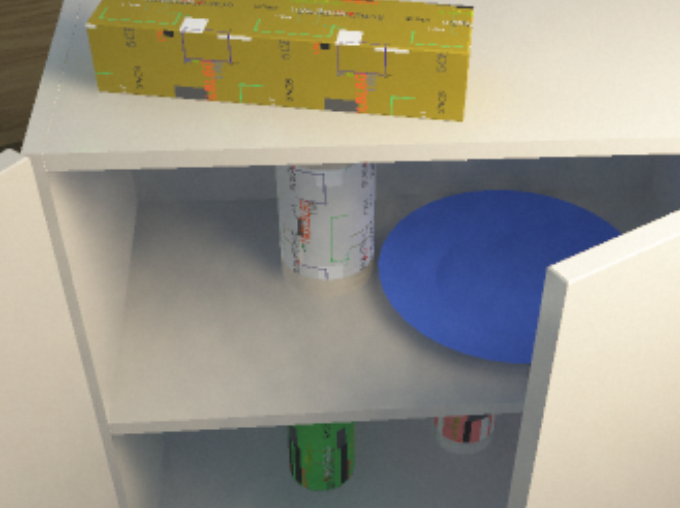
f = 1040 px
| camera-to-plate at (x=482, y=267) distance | 0.750 m. |
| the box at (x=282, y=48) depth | 0.532 m. |
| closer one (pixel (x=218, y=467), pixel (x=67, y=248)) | Pixel (x=67, y=248). |
